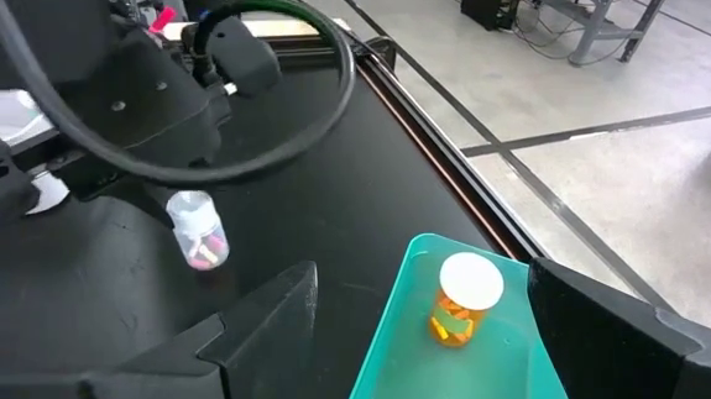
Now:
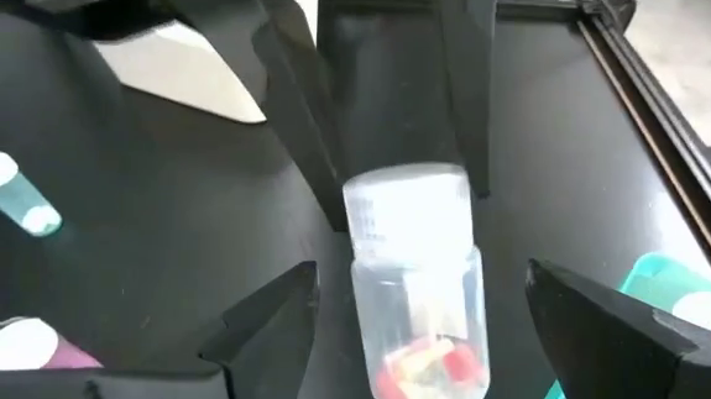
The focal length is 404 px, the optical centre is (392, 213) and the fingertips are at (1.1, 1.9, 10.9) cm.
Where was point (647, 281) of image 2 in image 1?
[426, 256]
